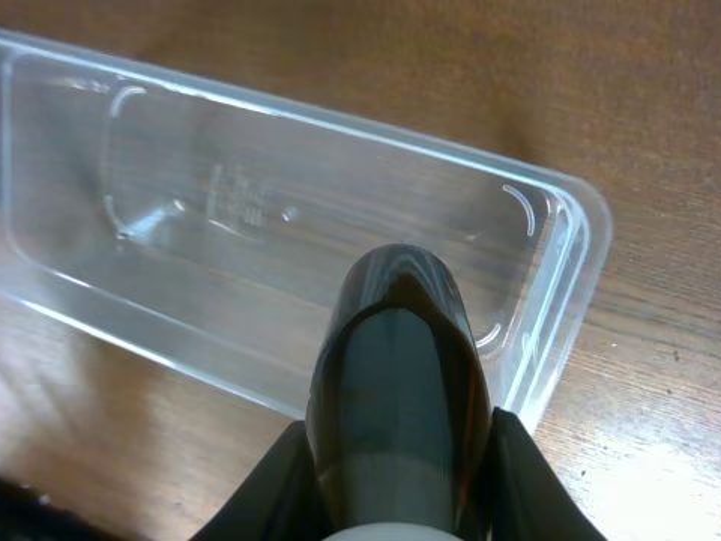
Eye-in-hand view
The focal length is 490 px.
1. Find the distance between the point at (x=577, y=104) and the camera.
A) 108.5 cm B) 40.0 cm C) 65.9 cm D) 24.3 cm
D) 24.3 cm
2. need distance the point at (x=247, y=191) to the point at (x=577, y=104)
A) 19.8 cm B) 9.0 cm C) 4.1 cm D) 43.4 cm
A) 19.8 cm
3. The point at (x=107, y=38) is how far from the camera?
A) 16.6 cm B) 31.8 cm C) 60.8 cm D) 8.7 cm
B) 31.8 cm
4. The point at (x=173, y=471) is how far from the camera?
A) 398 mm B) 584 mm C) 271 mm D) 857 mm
A) 398 mm
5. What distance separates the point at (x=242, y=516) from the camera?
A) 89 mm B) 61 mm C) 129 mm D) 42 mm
B) 61 mm
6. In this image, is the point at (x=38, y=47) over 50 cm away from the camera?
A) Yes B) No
B) No
